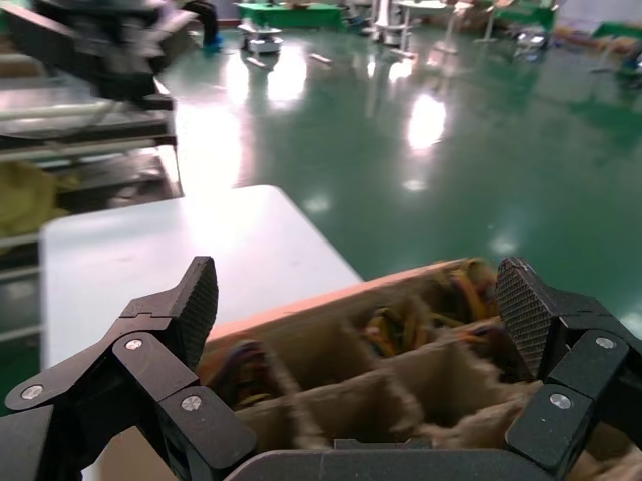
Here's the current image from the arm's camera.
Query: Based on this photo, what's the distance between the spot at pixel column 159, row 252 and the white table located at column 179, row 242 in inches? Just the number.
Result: 2.1
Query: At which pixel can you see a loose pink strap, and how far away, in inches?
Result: Not in view.
